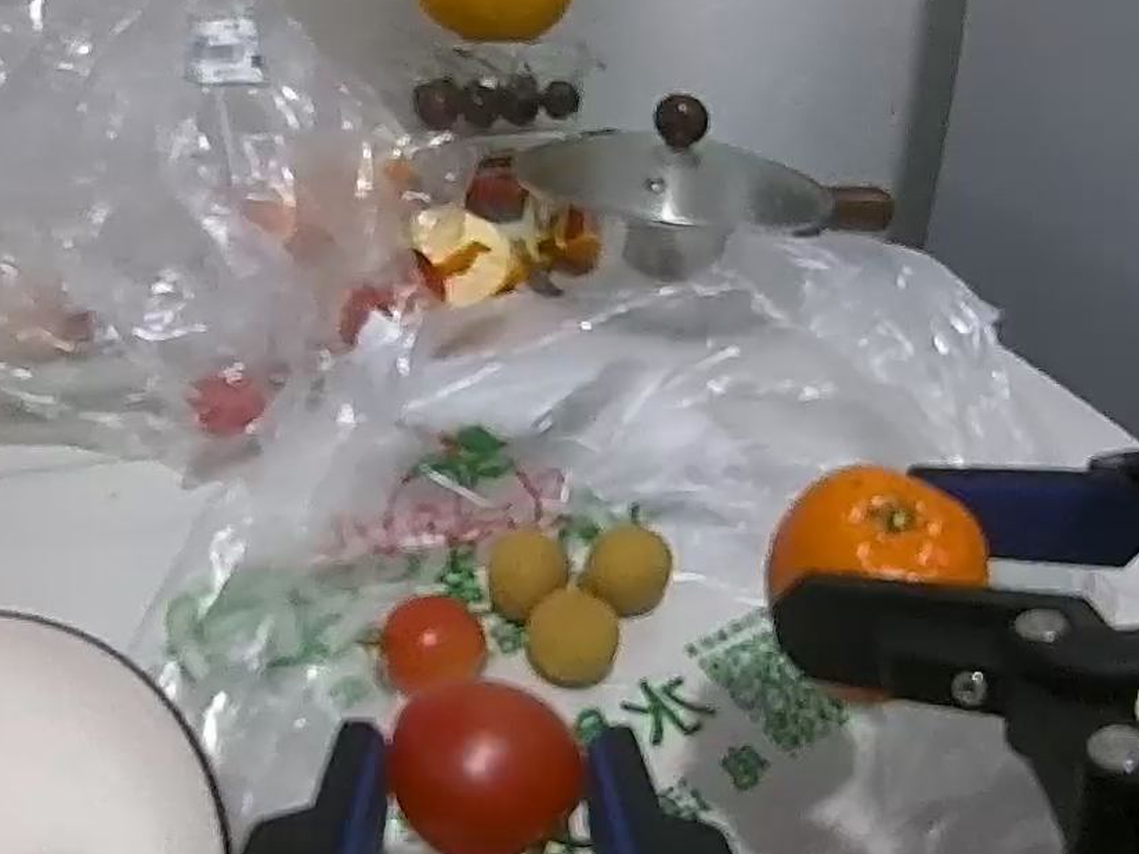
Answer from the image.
Prompt: Rotating the image by a full turn, which half holds the white plate at x=28, y=773, left or right?
1: left
2: right
Response: 1

Prompt: Switching sharp focus from the small yellow fruit at x=572, y=629 to the red tomato at x=481, y=767, should the focus distance move nearer or farther?
1: nearer
2: farther
Response: 1

